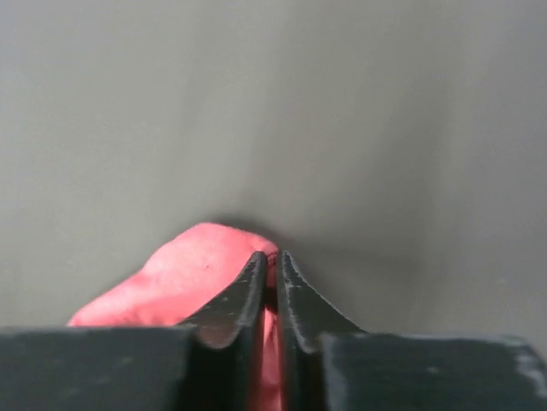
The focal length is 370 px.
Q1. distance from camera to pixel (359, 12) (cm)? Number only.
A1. 14.4

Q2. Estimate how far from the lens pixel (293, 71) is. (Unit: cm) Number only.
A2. 15.5

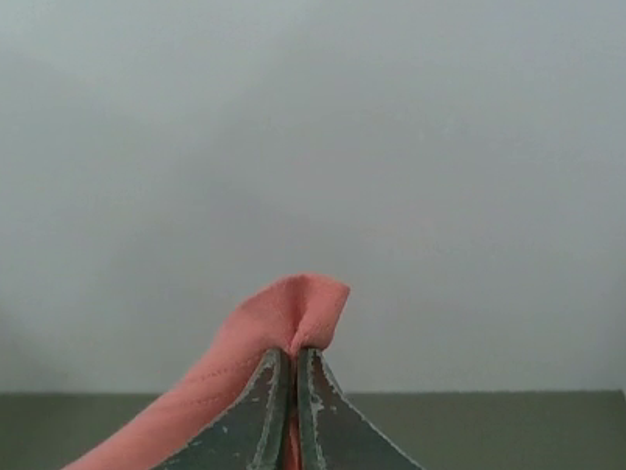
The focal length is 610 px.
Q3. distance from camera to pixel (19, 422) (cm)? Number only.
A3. 89.9

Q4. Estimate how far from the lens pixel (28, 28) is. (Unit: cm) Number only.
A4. 66.4

